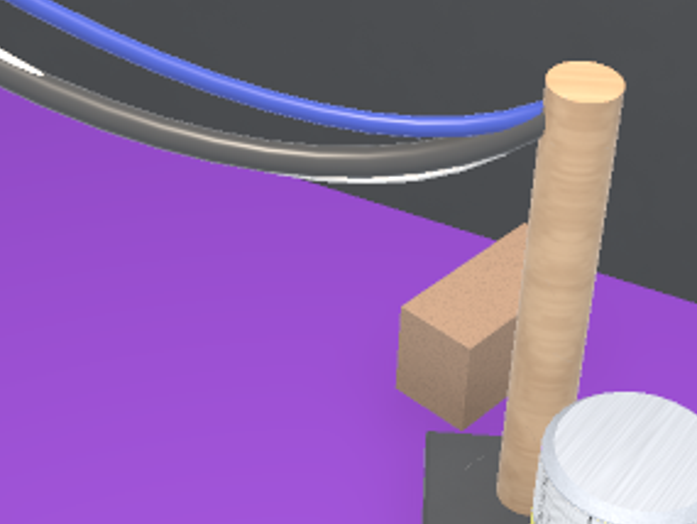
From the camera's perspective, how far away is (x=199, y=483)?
735 mm

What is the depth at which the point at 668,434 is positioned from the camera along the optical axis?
59.2 cm

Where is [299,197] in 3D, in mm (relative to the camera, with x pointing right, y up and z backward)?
(-26, 34, -900)

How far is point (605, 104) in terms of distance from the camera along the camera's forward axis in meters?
0.582

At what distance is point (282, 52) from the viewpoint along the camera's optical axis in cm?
113.9

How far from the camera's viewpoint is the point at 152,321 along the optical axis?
817 mm

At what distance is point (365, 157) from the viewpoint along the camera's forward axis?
0.612 meters

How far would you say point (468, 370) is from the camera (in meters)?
0.741

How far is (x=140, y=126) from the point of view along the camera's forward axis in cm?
60.9

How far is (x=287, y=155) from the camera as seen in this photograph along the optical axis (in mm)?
613
